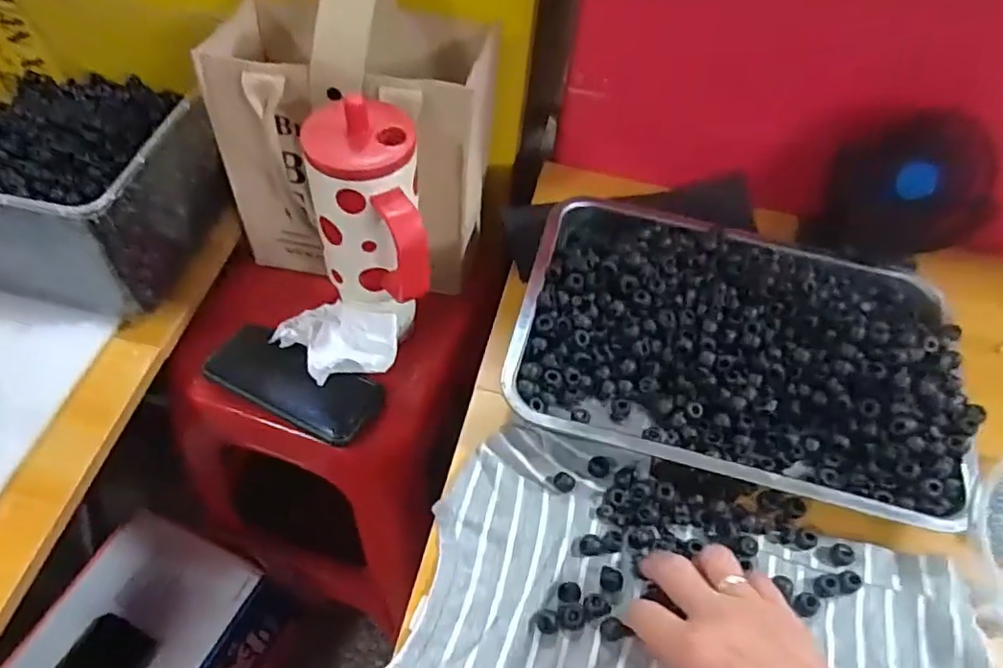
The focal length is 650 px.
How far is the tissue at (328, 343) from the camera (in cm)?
61.2
